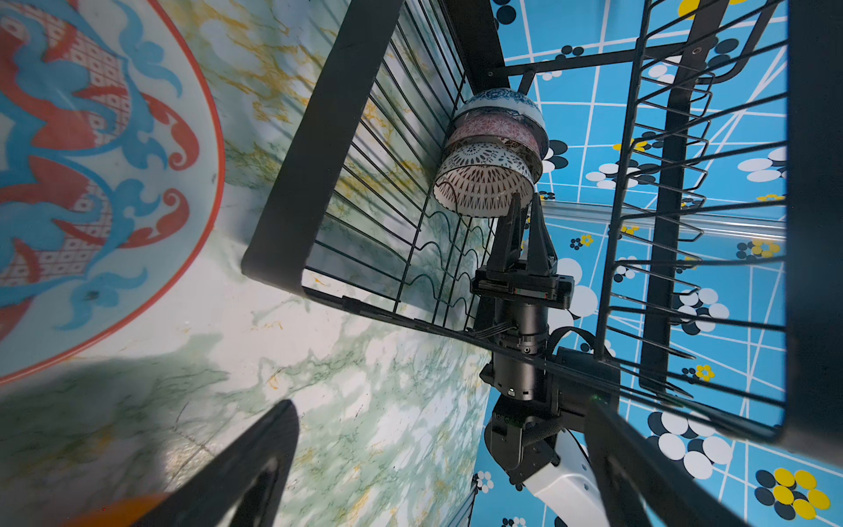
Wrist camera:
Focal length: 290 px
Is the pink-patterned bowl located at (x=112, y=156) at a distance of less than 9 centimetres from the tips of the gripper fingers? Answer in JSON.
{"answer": false}
